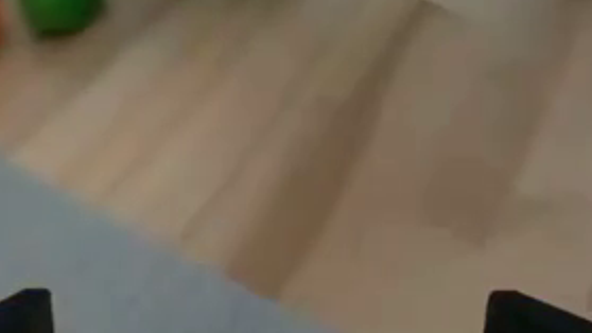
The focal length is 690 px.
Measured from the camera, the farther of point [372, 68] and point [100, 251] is point [372, 68].
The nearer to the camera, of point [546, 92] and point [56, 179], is point [56, 179].
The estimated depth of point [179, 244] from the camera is 29 cm.
